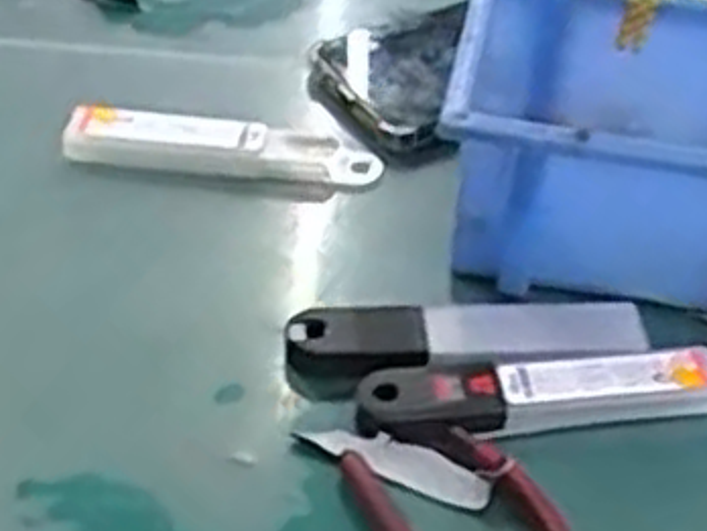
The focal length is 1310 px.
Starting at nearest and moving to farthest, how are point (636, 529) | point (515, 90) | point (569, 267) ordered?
point (636, 529)
point (569, 267)
point (515, 90)

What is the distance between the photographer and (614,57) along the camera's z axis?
54.6cm

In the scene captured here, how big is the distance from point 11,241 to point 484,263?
0.775 ft

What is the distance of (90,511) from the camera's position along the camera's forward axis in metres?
0.413

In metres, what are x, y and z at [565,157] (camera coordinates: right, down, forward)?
(0.074, -0.037, 0.452)

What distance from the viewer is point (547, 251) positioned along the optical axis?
1.592 feet

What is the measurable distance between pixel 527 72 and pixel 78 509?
0.852 ft

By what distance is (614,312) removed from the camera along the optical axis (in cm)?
48.2

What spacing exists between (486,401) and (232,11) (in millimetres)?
284

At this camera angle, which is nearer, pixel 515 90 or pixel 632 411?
pixel 632 411

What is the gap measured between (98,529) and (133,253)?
0.669 ft

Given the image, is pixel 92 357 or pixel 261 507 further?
pixel 92 357

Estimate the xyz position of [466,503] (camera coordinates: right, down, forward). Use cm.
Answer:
(3.7, 7.7, 42.1)

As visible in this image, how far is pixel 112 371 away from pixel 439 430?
0.701 feet

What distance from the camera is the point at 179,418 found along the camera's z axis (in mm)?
593

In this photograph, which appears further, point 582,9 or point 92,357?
point 92,357

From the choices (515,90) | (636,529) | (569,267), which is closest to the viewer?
(636,529)

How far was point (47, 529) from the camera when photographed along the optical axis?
0.408 m

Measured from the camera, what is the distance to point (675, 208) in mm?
459

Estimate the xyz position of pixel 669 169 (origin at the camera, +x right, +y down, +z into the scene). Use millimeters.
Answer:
(109, -33, 447)

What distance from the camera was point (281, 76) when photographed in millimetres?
604

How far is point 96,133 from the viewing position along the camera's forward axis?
1.800 ft

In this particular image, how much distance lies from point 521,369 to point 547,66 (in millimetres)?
151
